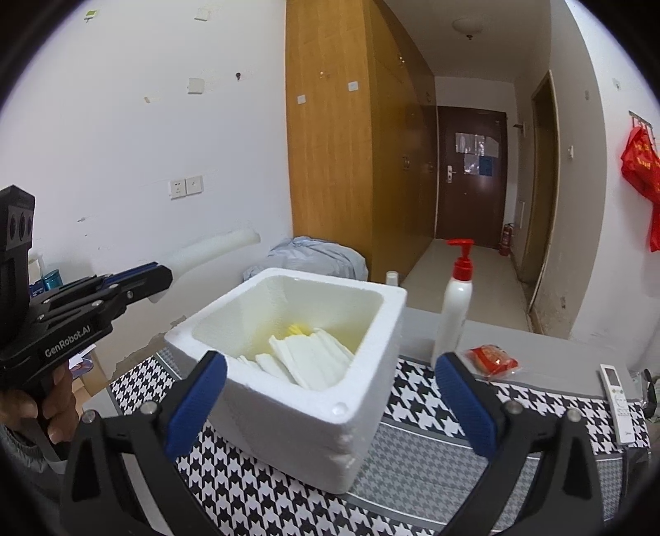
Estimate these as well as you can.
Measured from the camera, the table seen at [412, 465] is 21.6 cm away.
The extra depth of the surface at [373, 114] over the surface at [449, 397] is 107.2 cm.
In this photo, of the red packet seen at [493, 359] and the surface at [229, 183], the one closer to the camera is the red packet seen at [493, 359].
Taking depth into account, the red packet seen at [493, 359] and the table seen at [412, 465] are 21.0 cm apart.
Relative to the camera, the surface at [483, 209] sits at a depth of 305.5 cm.
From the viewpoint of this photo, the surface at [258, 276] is 30.1 cm away.
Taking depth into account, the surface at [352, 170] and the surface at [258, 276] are 123.0 cm apart.
